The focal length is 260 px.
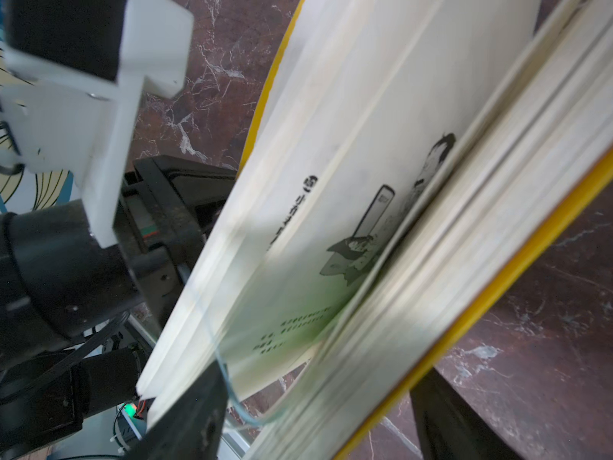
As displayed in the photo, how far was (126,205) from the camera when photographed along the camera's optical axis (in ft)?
0.39

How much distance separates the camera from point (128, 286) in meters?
0.12

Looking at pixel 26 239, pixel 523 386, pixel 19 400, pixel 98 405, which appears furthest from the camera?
pixel 98 405

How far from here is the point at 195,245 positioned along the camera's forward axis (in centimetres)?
11.2

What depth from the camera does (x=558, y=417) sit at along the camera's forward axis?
0.14 m

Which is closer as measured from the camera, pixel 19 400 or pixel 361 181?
pixel 361 181

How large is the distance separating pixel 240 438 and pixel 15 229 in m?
0.26

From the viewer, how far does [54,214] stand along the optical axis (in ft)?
0.39

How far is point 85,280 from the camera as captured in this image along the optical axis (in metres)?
0.11

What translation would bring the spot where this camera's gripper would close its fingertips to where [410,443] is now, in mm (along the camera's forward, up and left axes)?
(88, -93, -69)

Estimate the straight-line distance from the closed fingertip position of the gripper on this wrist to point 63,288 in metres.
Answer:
0.11

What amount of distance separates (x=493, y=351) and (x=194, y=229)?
188 mm

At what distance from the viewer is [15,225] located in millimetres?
112

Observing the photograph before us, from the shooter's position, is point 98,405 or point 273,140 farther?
point 98,405

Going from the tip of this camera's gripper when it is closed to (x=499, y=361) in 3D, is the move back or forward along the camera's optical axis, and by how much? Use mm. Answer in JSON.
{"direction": "forward", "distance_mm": 62}

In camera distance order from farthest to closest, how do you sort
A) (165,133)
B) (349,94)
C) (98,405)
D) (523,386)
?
(165,133) > (98,405) > (523,386) > (349,94)

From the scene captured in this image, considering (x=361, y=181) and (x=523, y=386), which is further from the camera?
(x=523, y=386)

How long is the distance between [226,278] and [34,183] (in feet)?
1.95

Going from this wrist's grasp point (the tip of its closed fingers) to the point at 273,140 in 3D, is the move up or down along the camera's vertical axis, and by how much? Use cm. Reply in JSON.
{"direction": "up", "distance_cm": 7.2}

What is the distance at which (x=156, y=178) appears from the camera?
0.433 ft

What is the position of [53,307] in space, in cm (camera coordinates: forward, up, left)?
(11.0, -2.9, 10.2)

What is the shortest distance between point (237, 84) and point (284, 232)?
29.4cm

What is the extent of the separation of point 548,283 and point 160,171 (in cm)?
22.6

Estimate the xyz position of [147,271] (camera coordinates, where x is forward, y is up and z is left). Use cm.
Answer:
(10.1, -1.5, 6.0)

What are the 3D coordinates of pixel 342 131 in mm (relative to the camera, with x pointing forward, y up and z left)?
(68, 24, -10)

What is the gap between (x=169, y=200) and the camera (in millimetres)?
122

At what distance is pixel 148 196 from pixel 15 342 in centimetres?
7.1
